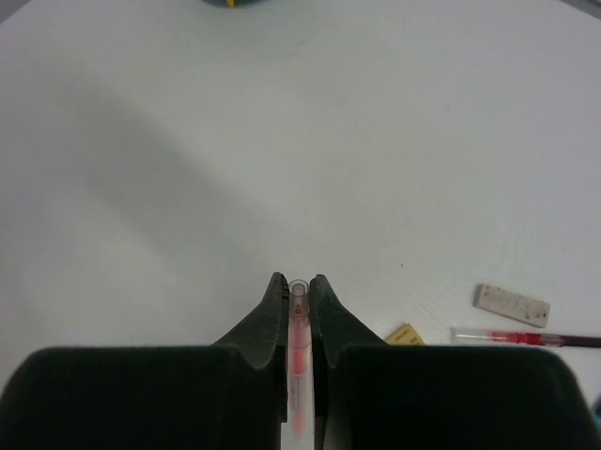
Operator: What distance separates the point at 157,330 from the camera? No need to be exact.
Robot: 0.33 m
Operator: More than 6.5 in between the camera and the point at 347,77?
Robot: Yes
